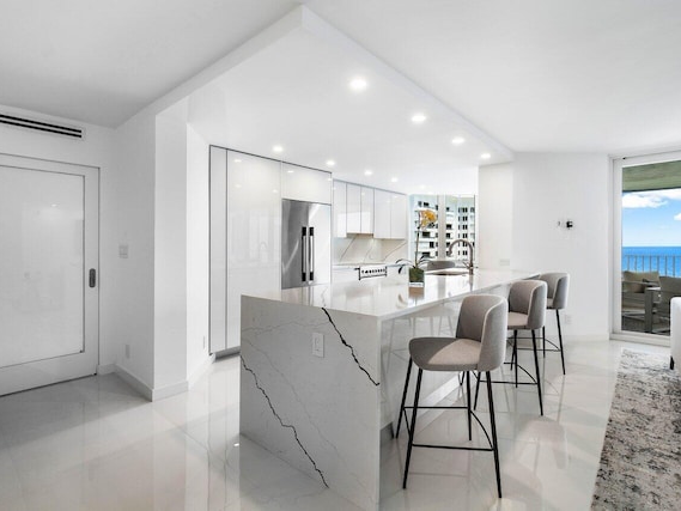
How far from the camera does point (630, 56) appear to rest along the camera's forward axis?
239 cm

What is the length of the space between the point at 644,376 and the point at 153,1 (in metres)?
4.68

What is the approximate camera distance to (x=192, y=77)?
256 cm

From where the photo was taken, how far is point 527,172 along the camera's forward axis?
4895 mm

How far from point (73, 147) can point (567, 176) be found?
5.47 meters

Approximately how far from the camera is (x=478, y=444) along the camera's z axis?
7.62 ft

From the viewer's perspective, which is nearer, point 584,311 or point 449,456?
point 449,456

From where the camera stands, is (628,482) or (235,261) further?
(235,261)

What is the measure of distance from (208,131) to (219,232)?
1.02m

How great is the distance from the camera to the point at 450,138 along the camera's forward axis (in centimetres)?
374

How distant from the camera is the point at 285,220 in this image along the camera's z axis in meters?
4.60

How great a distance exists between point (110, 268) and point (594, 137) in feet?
16.9

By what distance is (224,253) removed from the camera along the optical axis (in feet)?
13.0

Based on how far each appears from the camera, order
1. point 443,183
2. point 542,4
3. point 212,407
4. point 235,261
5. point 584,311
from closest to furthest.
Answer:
1. point 542,4
2. point 212,407
3. point 235,261
4. point 584,311
5. point 443,183

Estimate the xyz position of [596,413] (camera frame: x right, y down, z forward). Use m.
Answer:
(1.84, 1.14, 2.76)

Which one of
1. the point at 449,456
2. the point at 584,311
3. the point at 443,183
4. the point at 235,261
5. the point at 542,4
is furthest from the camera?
the point at 443,183

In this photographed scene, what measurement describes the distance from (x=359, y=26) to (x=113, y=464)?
275 centimetres

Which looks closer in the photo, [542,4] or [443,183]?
[542,4]

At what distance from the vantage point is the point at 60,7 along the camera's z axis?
182cm

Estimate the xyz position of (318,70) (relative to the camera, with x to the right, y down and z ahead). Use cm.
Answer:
(-13, -110, 226)

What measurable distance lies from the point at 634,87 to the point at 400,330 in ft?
8.35

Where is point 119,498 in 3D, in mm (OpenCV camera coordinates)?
(-1066, 1169, 1828)

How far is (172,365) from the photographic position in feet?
10.4
